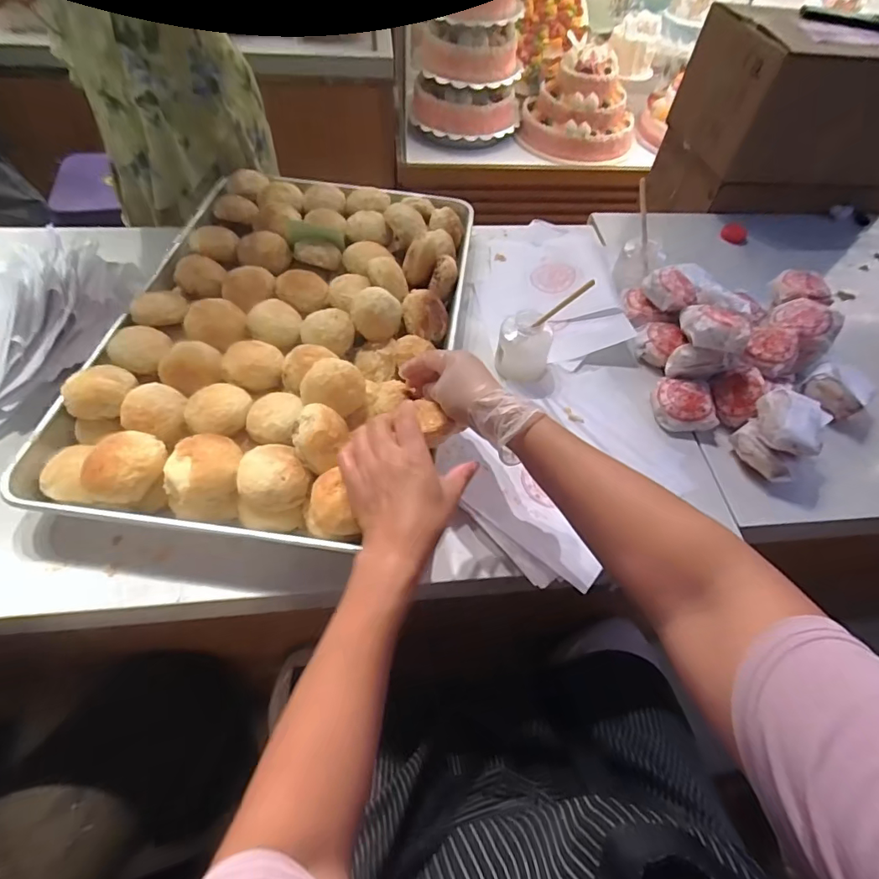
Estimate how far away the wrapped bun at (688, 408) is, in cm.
60.9
